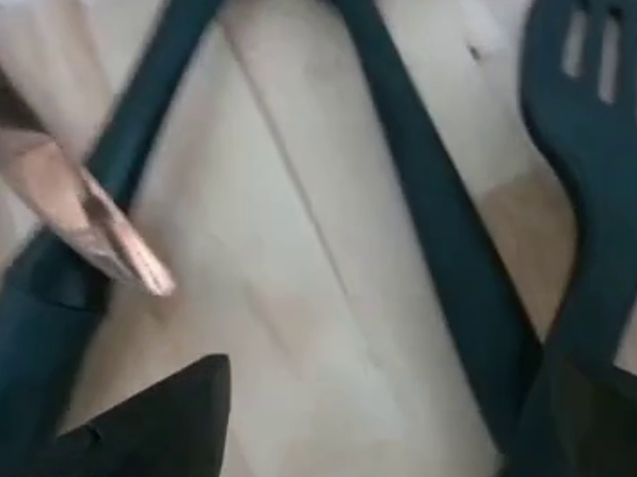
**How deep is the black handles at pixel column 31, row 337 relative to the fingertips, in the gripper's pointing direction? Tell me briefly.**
4 cm more.

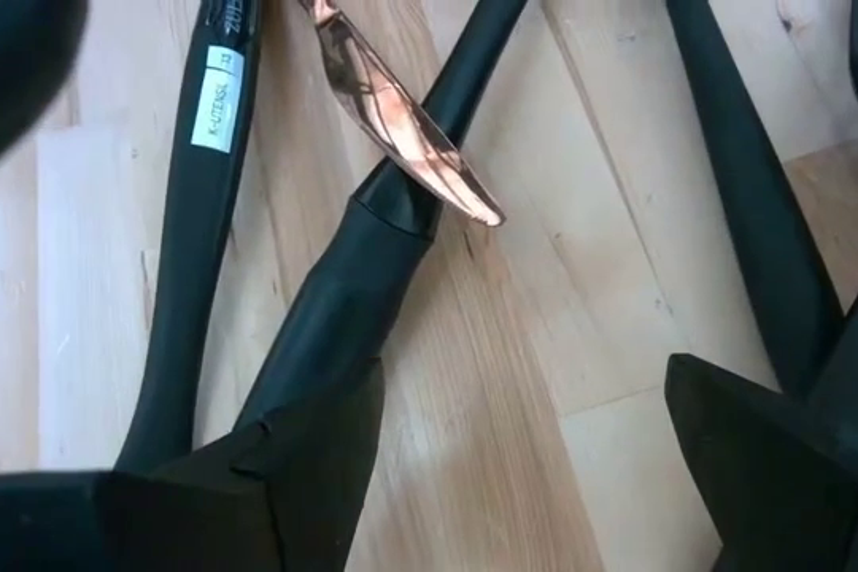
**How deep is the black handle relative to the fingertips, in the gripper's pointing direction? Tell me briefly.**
5 cm more.

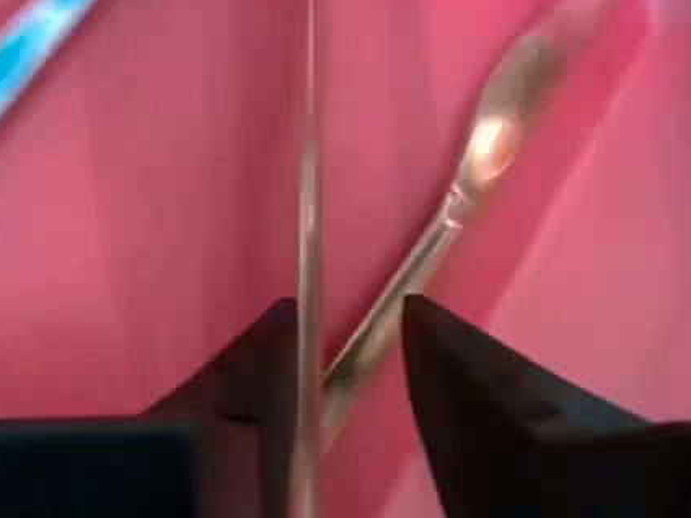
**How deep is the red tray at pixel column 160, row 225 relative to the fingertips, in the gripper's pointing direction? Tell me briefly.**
4 cm more.

